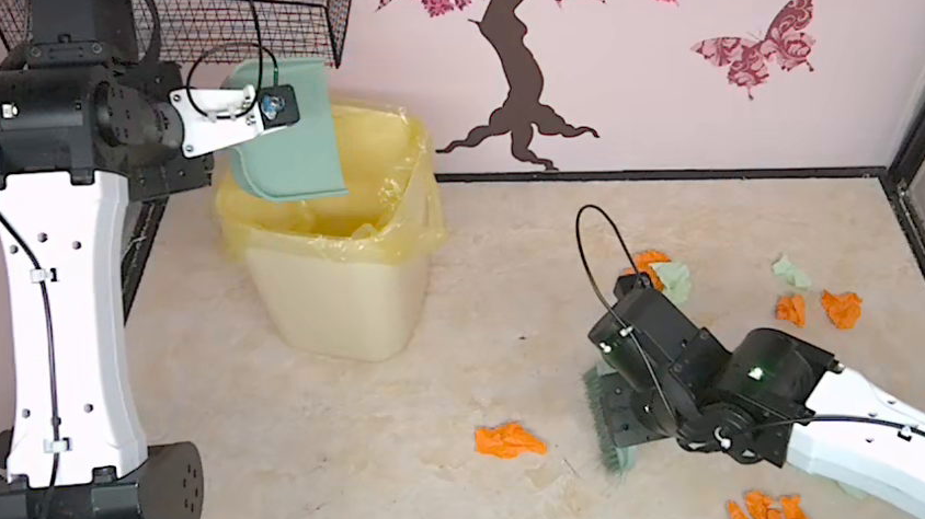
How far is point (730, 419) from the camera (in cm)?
52.5
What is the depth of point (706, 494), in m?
0.92
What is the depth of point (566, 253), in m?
1.14
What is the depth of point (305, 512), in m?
0.91
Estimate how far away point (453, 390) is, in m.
0.99
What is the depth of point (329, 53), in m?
0.88
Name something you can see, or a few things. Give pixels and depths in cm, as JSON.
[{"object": "cream trash bin", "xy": [327, 302], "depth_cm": 94.5}]
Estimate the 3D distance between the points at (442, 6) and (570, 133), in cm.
28.5
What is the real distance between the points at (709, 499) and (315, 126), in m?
0.61
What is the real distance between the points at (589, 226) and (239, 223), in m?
0.53
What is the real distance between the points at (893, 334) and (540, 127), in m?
0.57
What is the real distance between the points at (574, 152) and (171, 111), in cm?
72.8
